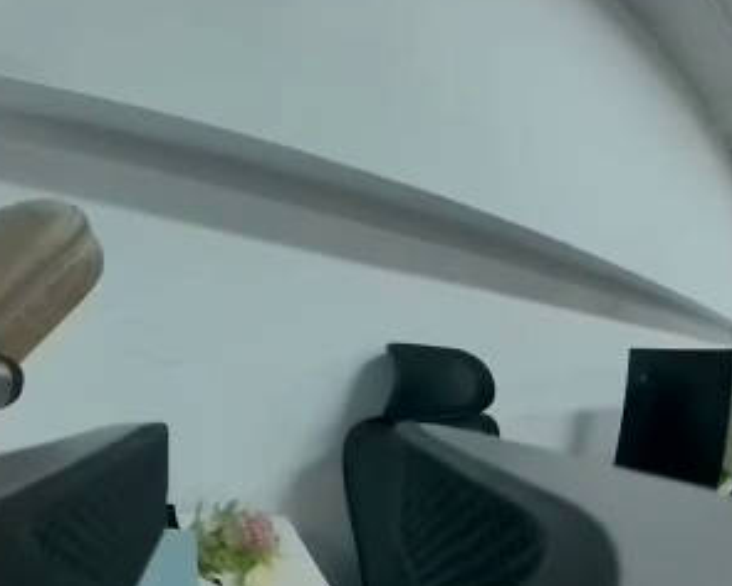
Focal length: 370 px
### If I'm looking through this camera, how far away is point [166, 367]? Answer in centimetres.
Somewhere near 67.6 centimetres.

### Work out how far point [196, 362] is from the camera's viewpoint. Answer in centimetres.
Roughly 70.8 centimetres.

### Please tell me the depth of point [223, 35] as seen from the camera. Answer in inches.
The depth is 22.2 inches.

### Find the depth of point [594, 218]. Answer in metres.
It's about 1.193 metres away.

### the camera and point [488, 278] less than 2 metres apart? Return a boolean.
True

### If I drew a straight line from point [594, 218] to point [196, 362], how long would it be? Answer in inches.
approx 49.8 inches

